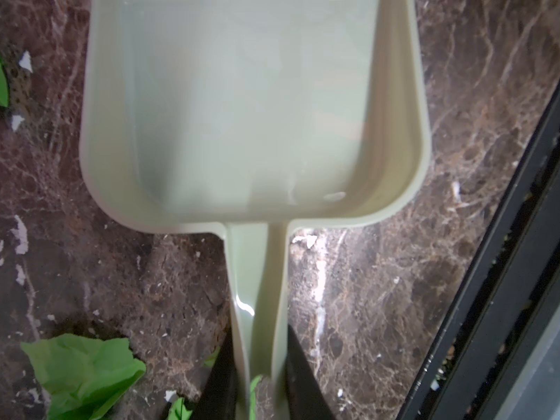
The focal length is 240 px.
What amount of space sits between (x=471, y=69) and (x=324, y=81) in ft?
0.258

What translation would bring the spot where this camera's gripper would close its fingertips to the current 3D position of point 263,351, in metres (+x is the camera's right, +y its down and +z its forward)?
(0.003, -0.005, -0.018)

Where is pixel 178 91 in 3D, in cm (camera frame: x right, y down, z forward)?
(-4.5, -4.9, 9.9)

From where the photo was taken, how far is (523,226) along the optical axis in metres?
0.144

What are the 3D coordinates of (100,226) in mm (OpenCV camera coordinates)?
(-100, 9, 123)

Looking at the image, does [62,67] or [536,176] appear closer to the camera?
[62,67]

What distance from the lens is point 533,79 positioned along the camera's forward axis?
12.7cm

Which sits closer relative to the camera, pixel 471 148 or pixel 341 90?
pixel 341 90

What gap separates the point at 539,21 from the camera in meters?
0.122

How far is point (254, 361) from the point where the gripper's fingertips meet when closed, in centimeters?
2.1

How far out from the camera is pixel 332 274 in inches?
5.51

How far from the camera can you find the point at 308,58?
0.344ft

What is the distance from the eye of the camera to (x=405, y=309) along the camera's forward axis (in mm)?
149

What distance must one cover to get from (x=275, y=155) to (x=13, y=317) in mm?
179

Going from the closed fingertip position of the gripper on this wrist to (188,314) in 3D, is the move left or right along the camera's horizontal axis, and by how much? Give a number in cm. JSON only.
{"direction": "left", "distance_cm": 4.6}

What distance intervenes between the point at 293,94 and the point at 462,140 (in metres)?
0.094

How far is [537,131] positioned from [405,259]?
9.0 cm

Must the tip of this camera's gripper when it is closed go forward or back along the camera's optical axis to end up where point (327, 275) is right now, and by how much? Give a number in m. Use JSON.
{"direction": "forward", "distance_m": 0.045}

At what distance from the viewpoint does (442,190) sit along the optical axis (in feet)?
0.444

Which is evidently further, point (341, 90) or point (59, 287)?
point (59, 287)

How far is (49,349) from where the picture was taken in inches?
4.80

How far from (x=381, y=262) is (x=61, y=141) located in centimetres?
18.4

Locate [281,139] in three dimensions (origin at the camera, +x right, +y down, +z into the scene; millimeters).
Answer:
(0, -30, 105)

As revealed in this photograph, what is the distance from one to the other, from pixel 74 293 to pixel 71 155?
75 mm

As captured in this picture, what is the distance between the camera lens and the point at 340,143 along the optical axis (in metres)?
0.107
